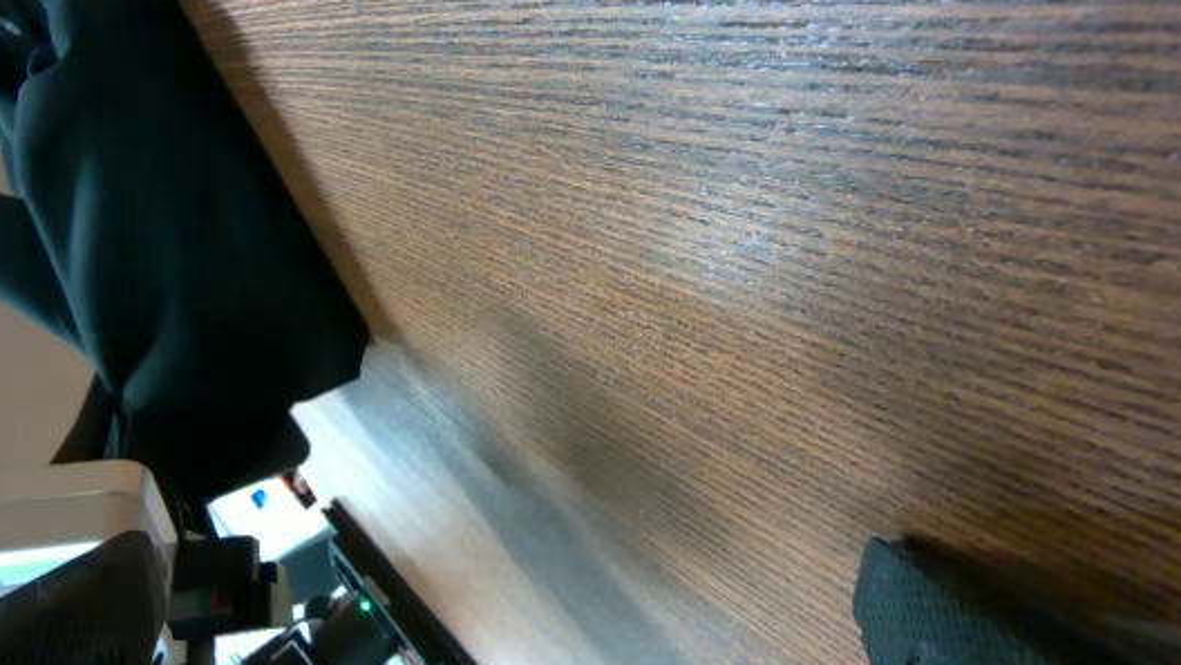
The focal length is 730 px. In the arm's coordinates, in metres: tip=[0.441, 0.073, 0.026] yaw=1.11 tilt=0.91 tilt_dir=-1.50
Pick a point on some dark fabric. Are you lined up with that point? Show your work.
Dark fabric: pixel (215, 325)
Where the gripper would land if it went straight down: (711, 408)
Gap right in the image ≈ -0.158 m
Gap up in the image ≈ -0.089 m, ignoring height (the point only appears above the landing spot because of the viewpoint)
Image right, in the arm's axes = (cos(yaw), sin(yaw)) = (cos(1.11), sin(1.11)) = (0.445, 0.896)
Image up, in the arm's axes = (-sin(yaw), cos(yaw)) = (-0.896, 0.445)
Move = gap right · image right + gap up · image up = -0.158 · (0.445, 0.896) + (-0.089) · (-0.896, 0.445) = (0.009, -0.181) m
Target = tip + move = (0.441, 0.073) + (0.009, -0.181) = (0.450, -0.108) m
Distance to move = √(0.009² + (-0.181)²) = 0.181 m
Lined up (within 0.02 m)? 0.181 ≥ 0.02, so no
